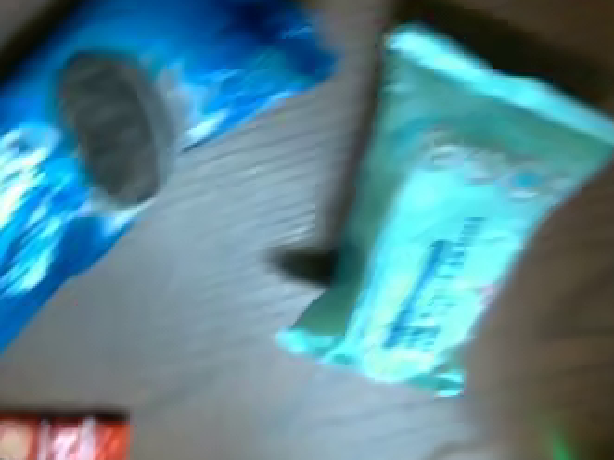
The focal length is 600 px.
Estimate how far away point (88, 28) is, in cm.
15.4
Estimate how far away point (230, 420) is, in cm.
28.5
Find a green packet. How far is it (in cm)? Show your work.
Location: (490, 145)
Endpoints: (378, 380), (518, 77)
Span in the image = √((518 - 378)² + (380 - 77)²) = 334 px
Physical span ≈ 11.3 cm
Distance = focal length · physical span / span in the image = 600 · 11.3 / 334 = 20.3 cm
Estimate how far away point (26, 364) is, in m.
0.248
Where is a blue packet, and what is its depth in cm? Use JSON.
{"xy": [8, 221], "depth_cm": 18.3}
